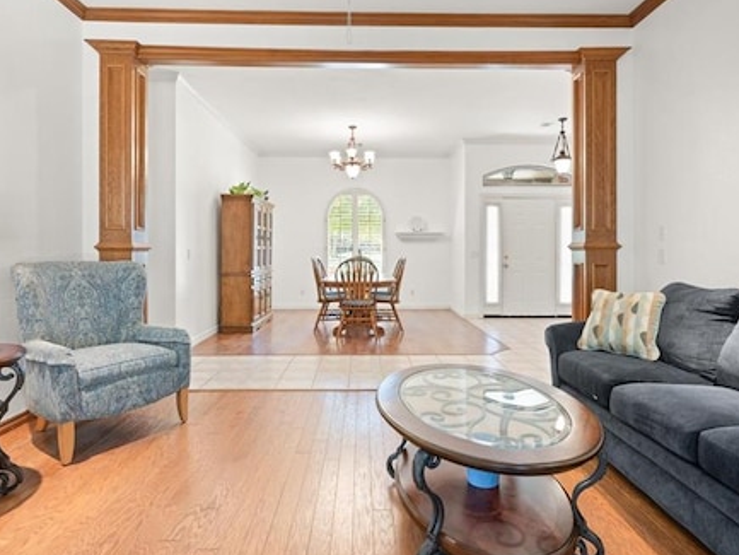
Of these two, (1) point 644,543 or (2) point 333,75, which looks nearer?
(1) point 644,543

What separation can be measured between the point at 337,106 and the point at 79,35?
2.85 meters

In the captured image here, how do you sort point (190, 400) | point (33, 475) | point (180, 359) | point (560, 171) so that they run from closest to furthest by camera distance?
point (33, 475) < point (180, 359) < point (190, 400) < point (560, 171)

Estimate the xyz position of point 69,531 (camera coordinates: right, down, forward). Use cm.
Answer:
(-115, 97, 193)

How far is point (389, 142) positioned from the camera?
7812 millimetres

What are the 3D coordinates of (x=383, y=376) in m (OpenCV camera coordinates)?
(0.12, 0.83, 4.16)

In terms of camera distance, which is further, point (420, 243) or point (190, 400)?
point (420, 243)

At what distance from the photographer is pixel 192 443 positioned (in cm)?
279

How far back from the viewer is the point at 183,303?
520 centimetres

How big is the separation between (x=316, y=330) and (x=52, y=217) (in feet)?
12.1

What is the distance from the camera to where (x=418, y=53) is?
12.1 feet

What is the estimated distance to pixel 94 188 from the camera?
3.70 metres

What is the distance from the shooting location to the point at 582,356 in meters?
2.76

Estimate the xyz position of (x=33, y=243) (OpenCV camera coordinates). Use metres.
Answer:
(-2.13, -0.22, 3.18)

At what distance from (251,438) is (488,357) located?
2815mm

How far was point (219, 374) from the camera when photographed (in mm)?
4257

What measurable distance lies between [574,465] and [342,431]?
1.78 meters

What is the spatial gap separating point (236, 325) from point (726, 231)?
5.36m

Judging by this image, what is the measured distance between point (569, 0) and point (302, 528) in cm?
372

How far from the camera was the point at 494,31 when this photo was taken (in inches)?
145

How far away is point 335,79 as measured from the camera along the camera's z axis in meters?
4.94

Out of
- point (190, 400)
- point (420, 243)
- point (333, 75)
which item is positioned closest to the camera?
point (190, 400)

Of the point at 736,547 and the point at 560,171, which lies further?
the point at 560,171
